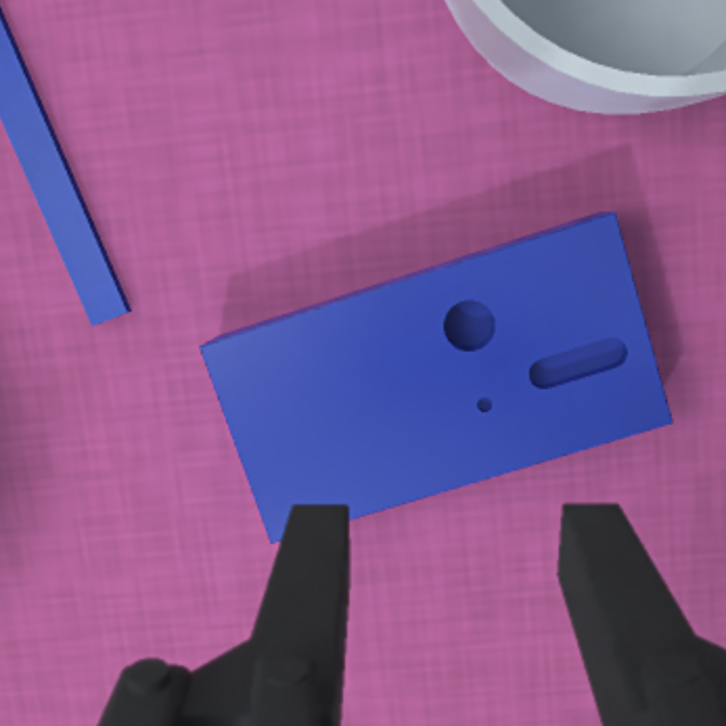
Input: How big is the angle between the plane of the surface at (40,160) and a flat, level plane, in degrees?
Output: 0
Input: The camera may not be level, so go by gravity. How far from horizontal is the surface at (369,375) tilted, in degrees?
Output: 0
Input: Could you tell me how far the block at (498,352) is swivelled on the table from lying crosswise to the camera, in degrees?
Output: 18
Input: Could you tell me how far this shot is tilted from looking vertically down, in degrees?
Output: 10
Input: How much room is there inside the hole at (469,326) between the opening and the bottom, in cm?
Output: 1
